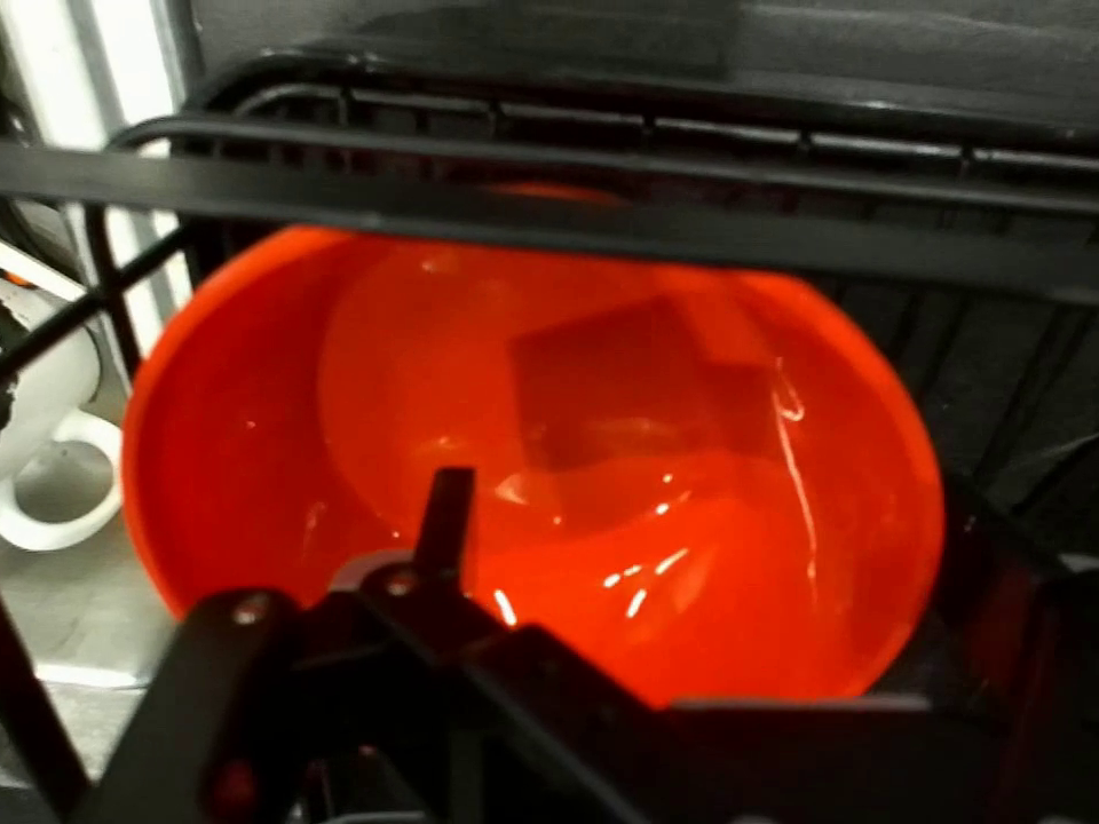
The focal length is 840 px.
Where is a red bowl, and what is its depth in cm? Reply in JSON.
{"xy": [542, 446], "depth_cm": 19.1}
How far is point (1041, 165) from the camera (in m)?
0.149
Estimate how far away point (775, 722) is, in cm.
9.2
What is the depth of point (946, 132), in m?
0.147
